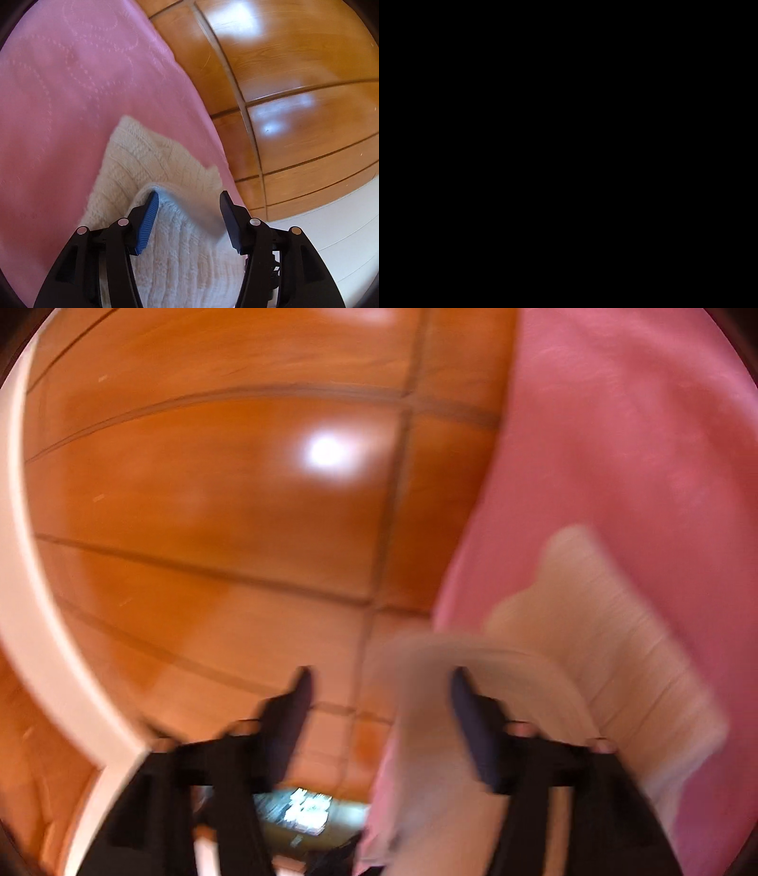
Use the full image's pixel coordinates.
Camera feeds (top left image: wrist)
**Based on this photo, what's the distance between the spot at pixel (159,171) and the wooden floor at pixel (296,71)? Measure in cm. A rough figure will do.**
47 cm

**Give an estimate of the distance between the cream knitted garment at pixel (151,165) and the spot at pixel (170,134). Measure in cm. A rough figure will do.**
7 cm

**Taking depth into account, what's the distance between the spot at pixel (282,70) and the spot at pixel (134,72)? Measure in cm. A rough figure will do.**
40 cm

